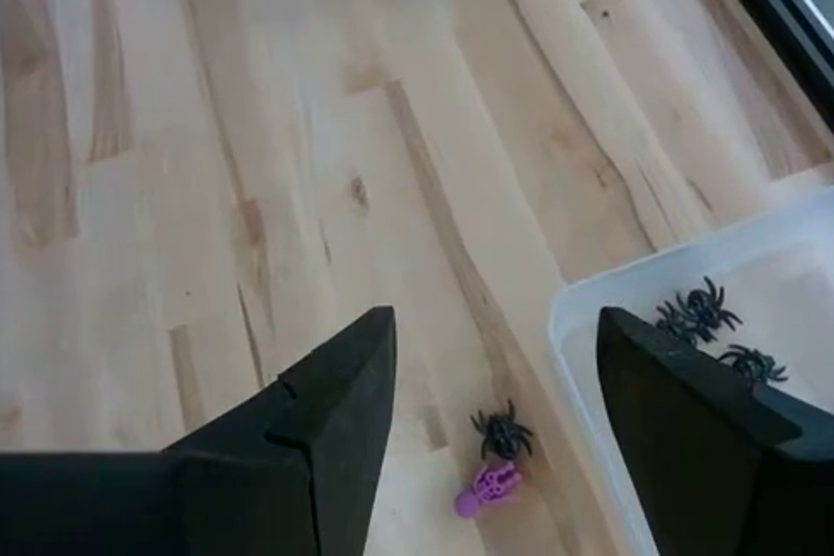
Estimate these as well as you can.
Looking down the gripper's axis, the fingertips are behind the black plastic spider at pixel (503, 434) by 0.129 meters.
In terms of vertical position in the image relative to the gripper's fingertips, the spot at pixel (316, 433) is further down.
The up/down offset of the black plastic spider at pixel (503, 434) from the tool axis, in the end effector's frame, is 0.129 meters down.
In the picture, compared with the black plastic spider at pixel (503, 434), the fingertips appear higher.
